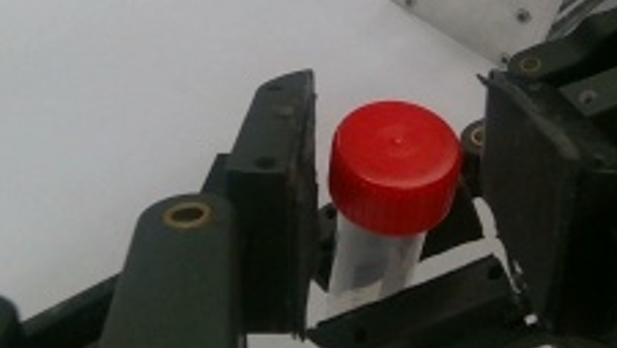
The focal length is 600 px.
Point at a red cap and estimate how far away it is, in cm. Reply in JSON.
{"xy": [393, 174], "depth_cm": 9.6}
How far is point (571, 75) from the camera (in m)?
0.135
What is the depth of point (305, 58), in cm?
33.0
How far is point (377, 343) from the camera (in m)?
0.109
